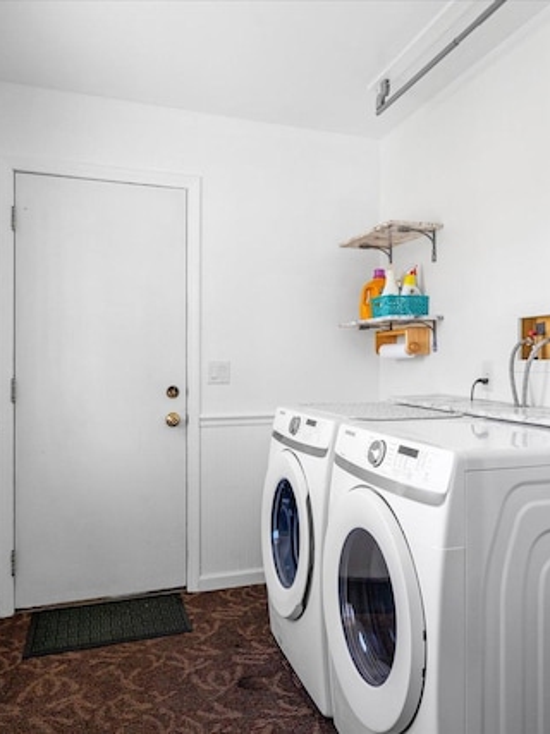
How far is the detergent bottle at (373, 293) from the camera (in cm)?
313.5
